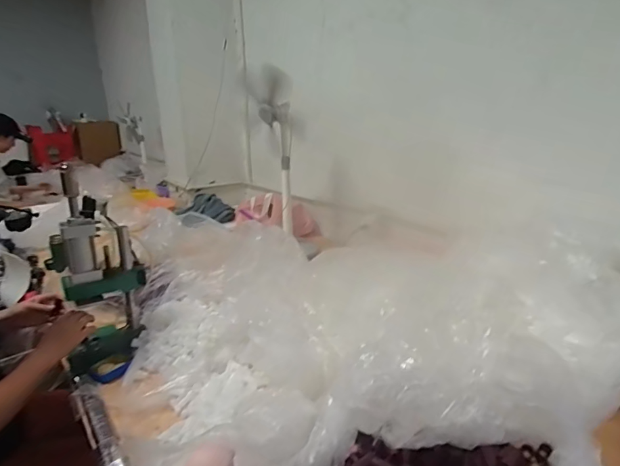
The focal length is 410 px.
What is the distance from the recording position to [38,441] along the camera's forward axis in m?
0.961

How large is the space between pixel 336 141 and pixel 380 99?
0.305m

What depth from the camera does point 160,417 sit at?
880 millimetres

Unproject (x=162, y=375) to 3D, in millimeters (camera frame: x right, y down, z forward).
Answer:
(-365, 353, 1012)

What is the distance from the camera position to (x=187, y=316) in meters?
1.150

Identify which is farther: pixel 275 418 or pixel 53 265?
pixel 53 265

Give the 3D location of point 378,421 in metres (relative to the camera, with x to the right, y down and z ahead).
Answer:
(0.103, 0.282, 0.610)

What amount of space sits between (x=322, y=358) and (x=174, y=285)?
24.33 inches

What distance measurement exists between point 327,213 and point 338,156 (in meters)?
0.289

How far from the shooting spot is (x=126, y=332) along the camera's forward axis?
1146mm

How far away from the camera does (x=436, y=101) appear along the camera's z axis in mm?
1882

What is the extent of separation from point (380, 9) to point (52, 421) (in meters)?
2.004

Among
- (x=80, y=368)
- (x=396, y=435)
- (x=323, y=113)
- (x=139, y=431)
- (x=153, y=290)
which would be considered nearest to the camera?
(x=396, y=435)

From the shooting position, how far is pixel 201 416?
2.627 ft

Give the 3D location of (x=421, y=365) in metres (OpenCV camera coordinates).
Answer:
(0.163, 0.193, 0.596)

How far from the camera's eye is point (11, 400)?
2.917 feet

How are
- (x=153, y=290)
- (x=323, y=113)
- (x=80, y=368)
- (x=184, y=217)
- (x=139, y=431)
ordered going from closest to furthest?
(x=139, y=431)
(x=80, y=368)
(x=153, y=290)
(x=184, y=217)
(x=323, y=113)

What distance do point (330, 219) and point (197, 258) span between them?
0.815 metres

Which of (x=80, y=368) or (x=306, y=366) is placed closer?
(x=306, y=366)

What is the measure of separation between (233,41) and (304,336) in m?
2.139

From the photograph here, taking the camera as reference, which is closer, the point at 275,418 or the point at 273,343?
the point at 275,418

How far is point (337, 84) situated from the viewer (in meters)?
1.931

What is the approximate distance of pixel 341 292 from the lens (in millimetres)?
971
